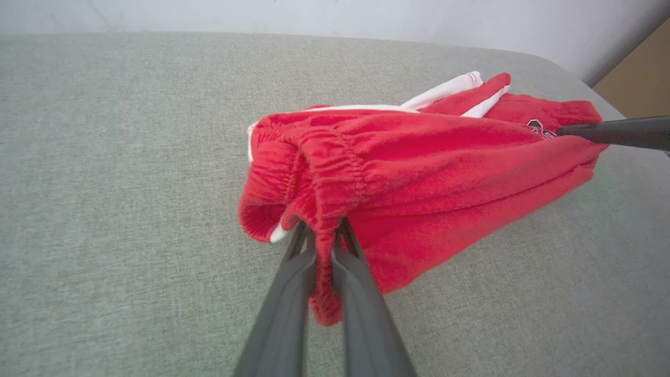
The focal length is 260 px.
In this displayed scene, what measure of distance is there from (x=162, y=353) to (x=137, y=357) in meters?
0.011

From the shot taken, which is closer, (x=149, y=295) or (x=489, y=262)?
(x=149, y=295)

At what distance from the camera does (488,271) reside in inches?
6.97

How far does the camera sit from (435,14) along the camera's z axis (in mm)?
504

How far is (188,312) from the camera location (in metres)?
0.129

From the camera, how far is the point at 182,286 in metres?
0.134

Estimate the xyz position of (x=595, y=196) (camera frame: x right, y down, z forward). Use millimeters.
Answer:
(264, -5, 249)

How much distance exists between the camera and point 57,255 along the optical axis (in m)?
0.129

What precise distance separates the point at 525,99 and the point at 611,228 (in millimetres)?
151

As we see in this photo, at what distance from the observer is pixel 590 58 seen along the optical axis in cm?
72.5

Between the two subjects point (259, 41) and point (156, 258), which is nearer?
point (156, 258)

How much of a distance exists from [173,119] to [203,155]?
45 millimetres

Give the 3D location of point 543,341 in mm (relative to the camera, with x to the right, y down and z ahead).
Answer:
(139, 93, 164)

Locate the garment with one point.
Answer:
[419, 172]

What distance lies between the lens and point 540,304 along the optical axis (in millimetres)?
175

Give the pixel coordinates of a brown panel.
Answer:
(638, 78)

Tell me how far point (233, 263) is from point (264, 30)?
461 mm

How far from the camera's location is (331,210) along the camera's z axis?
9.3 centimetres

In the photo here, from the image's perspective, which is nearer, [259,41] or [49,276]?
[49,276]
